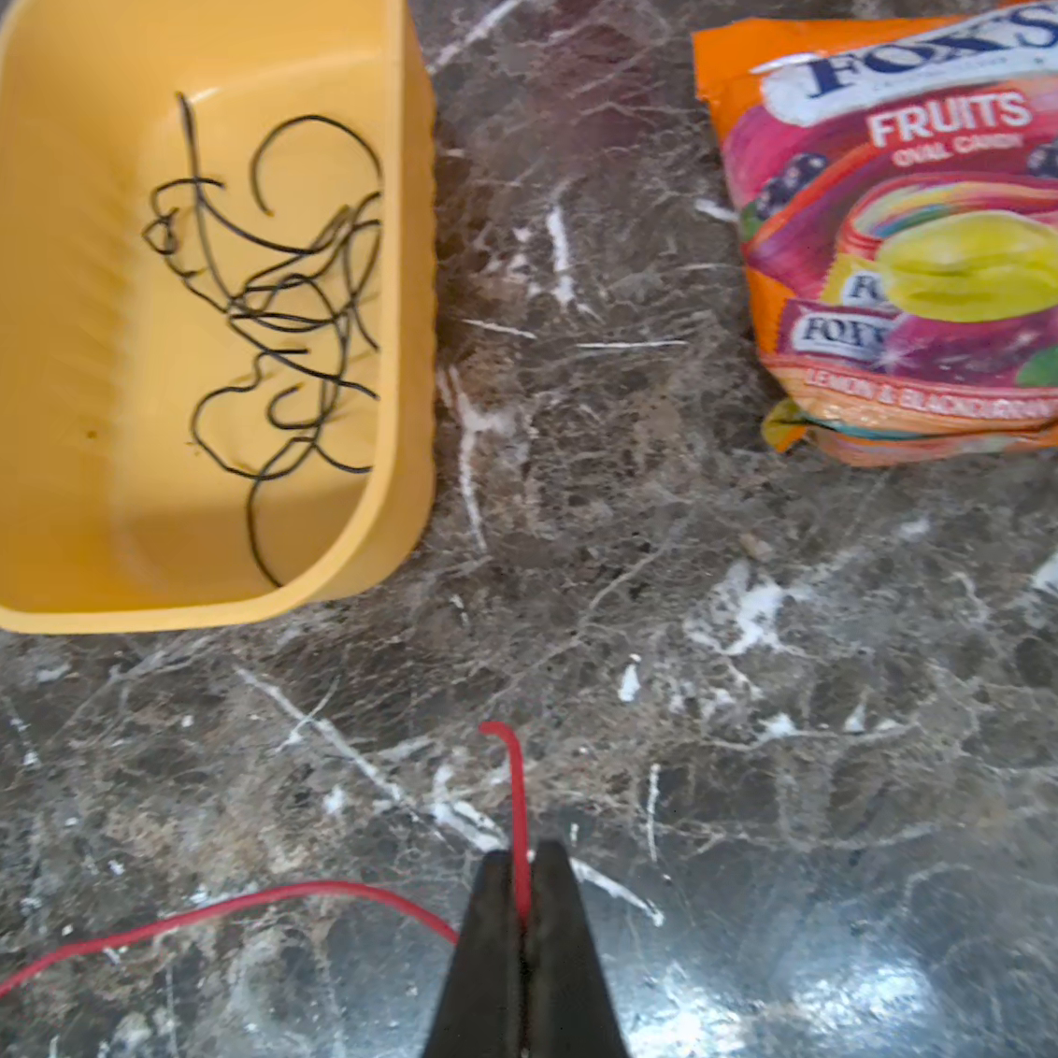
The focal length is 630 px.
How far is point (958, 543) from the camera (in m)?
0.198
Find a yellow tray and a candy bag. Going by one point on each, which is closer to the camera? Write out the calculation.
Yellow tray: pixel (87, 521), depth ≈ 24.4 cm
Candy bag: pixel (985, 303), depth ≈ 17.7 cm
Comparison: 17.7 < 24.4
Answer: candy bag
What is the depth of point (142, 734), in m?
0.246
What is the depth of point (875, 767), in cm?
19.2
